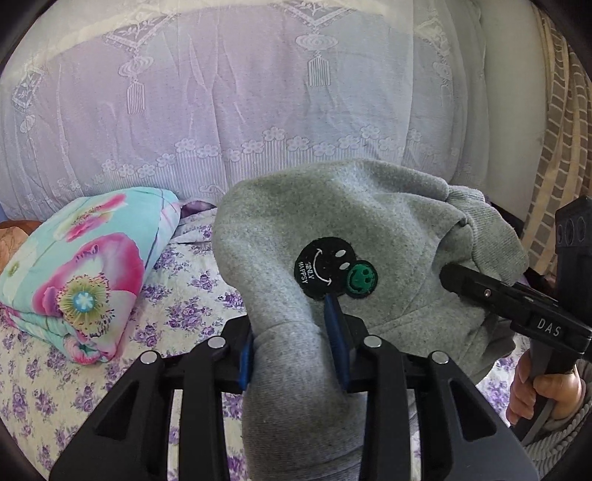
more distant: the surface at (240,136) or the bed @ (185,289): The surface at (240,136)
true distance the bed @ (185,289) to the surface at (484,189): 964 mm
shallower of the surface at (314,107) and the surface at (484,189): The surface at (314,107)
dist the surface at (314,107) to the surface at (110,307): 542 mm
